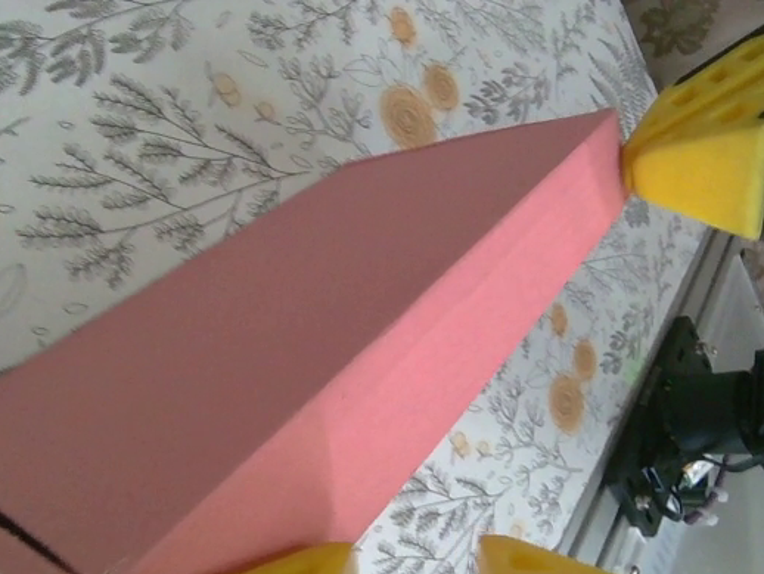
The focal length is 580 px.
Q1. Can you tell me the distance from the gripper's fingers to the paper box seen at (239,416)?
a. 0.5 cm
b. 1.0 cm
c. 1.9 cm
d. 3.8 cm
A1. d.

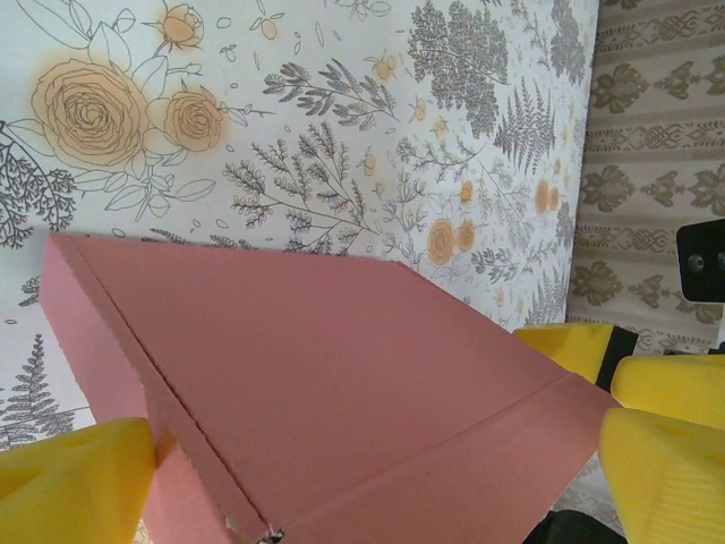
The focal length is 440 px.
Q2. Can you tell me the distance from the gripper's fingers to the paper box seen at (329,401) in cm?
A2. 2.6 cm

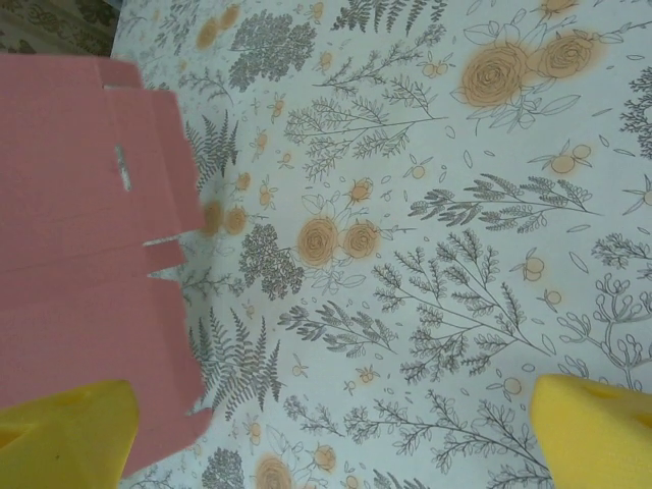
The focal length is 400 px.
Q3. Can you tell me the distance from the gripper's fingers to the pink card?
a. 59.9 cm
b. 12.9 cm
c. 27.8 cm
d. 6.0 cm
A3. c.

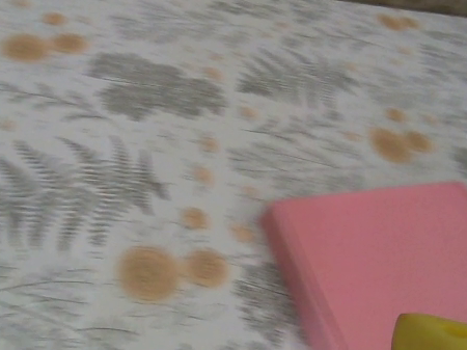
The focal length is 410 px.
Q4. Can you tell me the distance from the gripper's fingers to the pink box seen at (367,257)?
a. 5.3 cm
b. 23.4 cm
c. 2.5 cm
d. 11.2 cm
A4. b.

